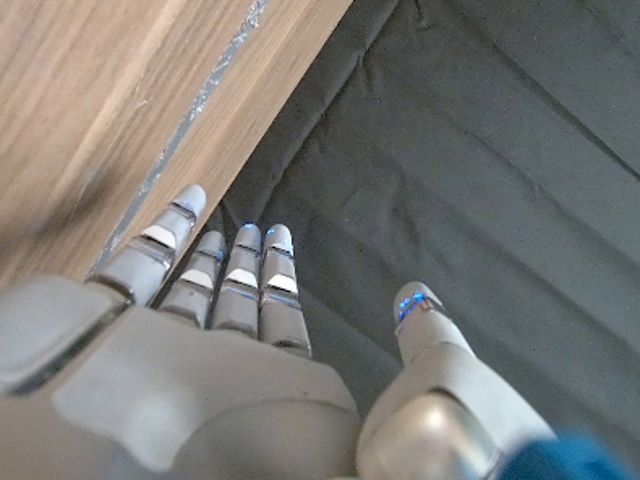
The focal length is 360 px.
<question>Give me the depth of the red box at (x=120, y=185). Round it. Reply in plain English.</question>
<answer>I can't spot any red box.</answer>
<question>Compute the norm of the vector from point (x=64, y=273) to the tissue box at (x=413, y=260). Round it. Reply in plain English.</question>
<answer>The camera can't see the tissue box from here.</answer>
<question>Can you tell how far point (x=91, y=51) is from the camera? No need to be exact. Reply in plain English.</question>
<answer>126 mm or so.</answer>
